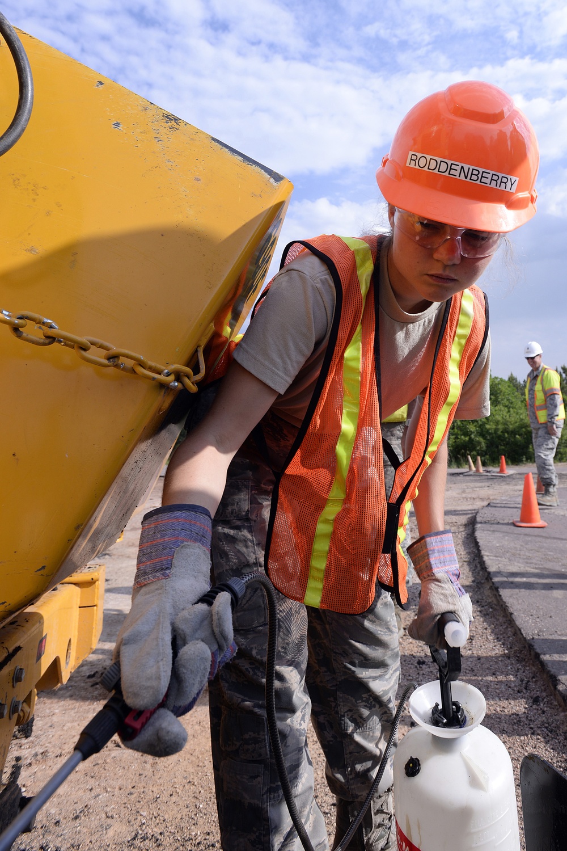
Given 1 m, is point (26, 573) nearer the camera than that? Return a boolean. true
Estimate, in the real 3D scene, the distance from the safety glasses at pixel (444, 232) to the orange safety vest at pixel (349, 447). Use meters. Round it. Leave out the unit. 0.32
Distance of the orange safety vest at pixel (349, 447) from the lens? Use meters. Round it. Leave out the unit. 1.06
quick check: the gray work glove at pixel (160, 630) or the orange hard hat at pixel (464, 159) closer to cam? gray work glove
